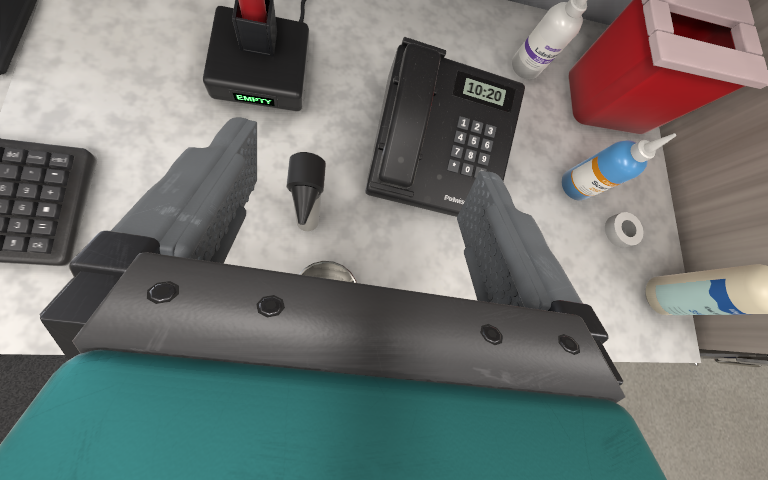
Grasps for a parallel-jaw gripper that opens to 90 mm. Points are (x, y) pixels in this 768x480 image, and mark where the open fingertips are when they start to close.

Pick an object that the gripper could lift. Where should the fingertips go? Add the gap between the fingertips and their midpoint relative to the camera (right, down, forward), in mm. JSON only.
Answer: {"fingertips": [[611, 209], [629, 252]], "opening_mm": 74, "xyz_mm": [379, -15, 540]}

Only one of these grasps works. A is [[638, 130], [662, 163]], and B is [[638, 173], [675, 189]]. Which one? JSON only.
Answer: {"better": "A", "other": "misses"}

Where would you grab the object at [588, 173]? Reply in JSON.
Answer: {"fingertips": [[634, 130], [657, 168]]}

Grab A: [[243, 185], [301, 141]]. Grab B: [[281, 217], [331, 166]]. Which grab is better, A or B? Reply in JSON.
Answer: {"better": "B", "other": "slips"}

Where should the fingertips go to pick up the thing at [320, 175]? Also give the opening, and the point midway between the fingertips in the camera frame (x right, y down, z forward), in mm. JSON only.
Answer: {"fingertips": [[274, 193], [333, 201]], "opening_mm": 53, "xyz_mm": [-73, -39, 308]}

